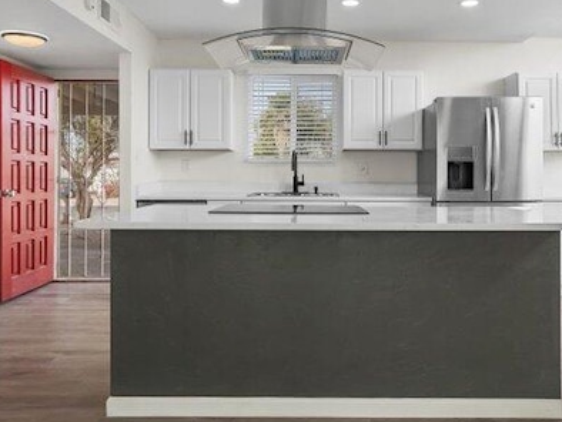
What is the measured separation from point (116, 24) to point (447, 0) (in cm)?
259

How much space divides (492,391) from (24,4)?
3419mm

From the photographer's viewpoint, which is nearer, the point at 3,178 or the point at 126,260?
the point at 126,260

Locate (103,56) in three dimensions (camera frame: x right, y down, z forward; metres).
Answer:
(-1.54, -1.36, 4.88)

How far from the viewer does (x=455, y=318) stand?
256 cm

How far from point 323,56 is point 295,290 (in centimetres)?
141

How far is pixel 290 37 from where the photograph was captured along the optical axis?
9.48 feet

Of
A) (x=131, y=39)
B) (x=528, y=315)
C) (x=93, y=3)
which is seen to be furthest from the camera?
(x=131, y=39)

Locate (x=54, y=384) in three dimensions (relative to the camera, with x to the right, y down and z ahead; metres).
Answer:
(-1.18, 0.90, 3.10)

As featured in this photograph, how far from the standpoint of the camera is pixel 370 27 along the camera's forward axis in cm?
491

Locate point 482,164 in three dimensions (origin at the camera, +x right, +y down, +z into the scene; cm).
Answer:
(175, -40, 463)

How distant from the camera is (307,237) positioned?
259 centimetres

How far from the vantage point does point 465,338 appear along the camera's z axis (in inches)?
101

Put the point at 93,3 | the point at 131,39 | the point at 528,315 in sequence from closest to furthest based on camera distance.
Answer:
1. the point at 528,315
2. the point at 93,3
3. the point at 131,39

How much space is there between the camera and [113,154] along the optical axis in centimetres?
609

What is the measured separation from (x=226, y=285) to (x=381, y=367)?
816 mm

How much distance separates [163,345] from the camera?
267 centimetres

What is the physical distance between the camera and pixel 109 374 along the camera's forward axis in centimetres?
325

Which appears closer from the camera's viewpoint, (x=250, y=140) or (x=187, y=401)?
(x=187, y=401)

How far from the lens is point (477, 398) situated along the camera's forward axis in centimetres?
257

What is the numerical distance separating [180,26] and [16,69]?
1440 millimetres

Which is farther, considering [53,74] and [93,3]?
[53,74]

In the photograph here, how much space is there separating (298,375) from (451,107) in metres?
2.92
